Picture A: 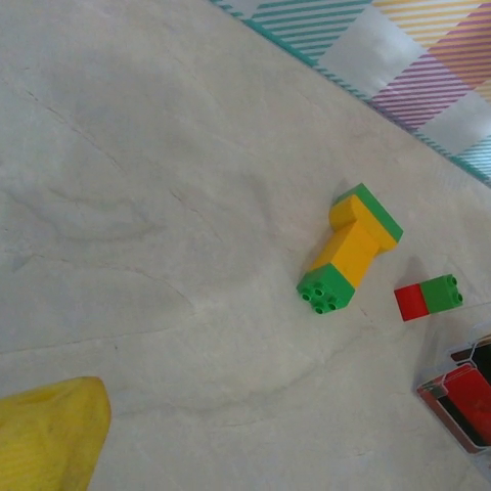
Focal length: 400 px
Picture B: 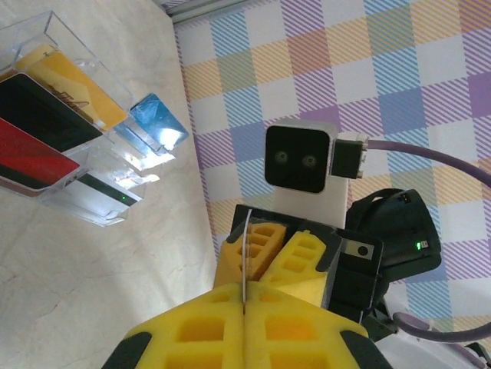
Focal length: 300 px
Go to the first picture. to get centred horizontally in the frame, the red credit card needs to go left.
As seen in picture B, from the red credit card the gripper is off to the right.
